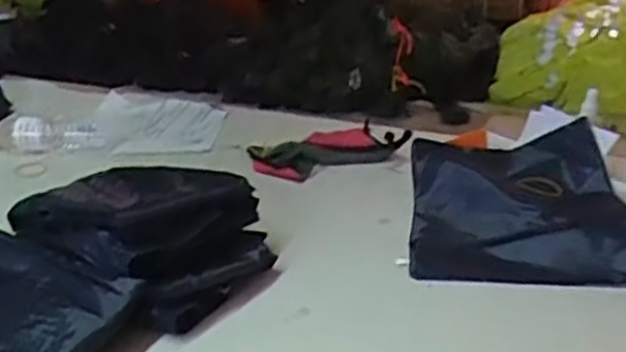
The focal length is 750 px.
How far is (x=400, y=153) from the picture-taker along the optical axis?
123.1 centimetres

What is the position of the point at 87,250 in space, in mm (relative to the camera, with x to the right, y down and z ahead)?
(-252, 84, 825)

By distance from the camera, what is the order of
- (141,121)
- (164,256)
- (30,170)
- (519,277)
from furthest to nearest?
(141,121), (30,170), (519,277), (164,256)

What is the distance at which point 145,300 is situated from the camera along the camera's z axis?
2.626 feet

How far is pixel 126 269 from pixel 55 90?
3.139ft

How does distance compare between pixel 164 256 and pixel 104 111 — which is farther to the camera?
pixel 104 111

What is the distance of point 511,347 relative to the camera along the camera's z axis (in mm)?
947

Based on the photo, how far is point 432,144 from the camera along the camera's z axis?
3.891 feet

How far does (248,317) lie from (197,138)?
0.560 meters

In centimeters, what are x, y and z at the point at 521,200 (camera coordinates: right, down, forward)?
(28.3, 3.4, 103.2)

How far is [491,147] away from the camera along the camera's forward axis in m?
1.195

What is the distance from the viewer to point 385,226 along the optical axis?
1.021 metres

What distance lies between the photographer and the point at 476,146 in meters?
1.200

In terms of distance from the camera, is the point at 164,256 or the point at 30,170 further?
the point at 30,170

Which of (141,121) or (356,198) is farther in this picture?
(141,121)

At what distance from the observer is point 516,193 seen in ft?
3.451

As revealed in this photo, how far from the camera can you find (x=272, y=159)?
1.210 meters

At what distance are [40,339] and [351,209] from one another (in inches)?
18.74

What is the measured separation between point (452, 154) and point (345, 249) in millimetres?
285

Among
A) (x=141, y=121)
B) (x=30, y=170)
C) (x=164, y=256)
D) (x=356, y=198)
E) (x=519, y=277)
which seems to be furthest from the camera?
(x=141, y=121)

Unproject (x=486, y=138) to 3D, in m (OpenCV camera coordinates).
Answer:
(0.271, -0.058, 1.196)

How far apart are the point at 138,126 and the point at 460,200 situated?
70.1 centimetres

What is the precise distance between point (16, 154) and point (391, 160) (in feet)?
2.175
